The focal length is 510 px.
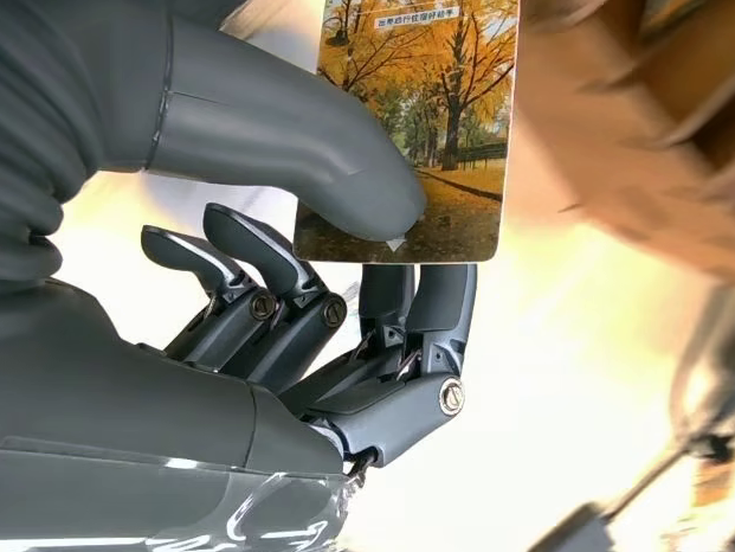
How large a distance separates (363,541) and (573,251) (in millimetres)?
232

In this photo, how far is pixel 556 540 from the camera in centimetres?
38.1

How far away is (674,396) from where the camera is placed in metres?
0.379

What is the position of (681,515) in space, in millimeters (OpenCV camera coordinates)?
(289, 221, 438)

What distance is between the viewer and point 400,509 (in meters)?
0.333

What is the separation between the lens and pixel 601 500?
395 millimetres

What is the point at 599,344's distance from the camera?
337 millimetres

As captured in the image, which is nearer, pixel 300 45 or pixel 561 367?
pixel 300 45

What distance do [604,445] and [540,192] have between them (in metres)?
0.217

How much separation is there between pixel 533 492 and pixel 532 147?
0.831ft

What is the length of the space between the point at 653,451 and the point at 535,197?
26.0cm

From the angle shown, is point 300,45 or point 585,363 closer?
point 300,45

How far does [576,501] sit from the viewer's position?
38.6 cm

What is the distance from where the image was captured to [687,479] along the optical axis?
16.60 inches

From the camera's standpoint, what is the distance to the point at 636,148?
18.5cm

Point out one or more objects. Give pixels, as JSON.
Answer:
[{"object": "card", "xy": [417, 127]}]

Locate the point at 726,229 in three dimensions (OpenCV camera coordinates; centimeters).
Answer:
(13.6, -1.8, 18.0)
